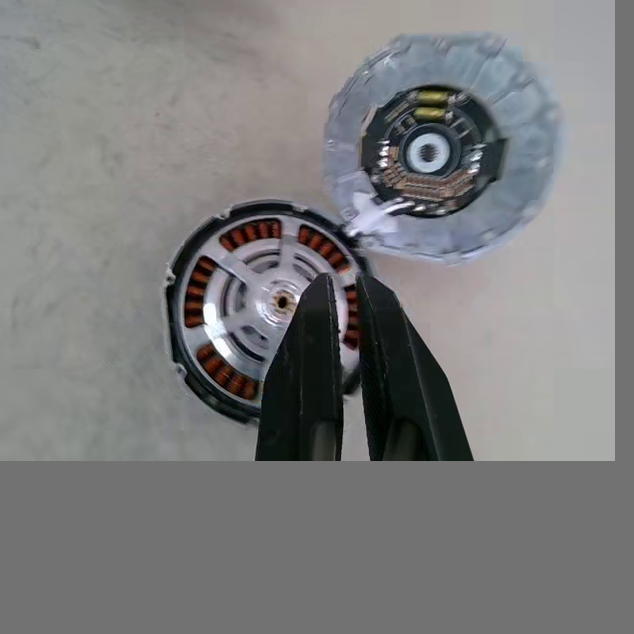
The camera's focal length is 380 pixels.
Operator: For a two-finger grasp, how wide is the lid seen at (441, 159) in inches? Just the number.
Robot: 2.9
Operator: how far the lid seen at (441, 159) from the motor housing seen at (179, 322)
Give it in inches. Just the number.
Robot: 3.9
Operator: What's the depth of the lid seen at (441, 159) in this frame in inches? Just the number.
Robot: 4.9
